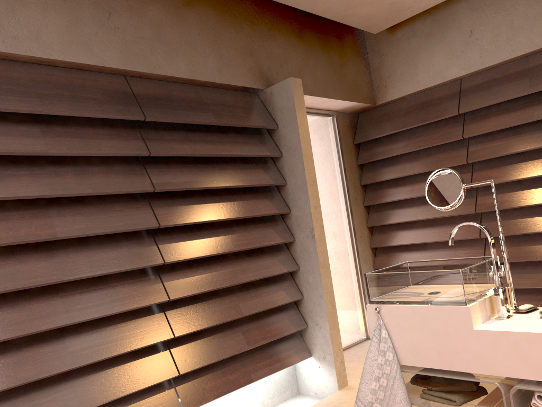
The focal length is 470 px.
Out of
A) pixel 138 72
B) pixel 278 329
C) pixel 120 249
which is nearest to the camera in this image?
pixel 120 249

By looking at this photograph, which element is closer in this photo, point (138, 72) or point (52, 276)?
point (52, 276)

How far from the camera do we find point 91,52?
2382 millimetres

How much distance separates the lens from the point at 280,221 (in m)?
3.13

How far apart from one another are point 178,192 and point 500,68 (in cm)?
254

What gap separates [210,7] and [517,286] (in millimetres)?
2837

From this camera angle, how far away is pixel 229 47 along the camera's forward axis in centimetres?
304

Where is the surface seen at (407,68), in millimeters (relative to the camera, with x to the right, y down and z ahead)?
(1140, -1123, 3912)

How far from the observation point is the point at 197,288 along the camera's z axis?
8.30ft

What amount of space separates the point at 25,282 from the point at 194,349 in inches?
37.0

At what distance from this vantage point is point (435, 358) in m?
1.70

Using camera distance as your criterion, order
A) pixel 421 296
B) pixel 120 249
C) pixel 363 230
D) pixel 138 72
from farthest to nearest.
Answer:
pixel 363 230 → pixel 138 72 → pixel 120 249 → pixel 421 296

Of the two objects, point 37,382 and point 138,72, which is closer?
point 37,382

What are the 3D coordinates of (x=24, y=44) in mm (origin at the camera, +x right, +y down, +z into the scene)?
(-1135, -733, 2162)

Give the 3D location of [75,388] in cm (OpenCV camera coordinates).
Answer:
(-86, 81, 207)

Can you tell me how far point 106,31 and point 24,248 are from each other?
1187 mm

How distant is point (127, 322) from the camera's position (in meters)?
2.30

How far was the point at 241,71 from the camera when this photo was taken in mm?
3078

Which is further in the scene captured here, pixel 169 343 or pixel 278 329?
pixel 278 329

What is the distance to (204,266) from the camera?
8.71 feet

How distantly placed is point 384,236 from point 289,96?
1.71 meters

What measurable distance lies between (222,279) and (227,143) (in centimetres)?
82

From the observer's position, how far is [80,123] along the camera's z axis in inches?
90.7
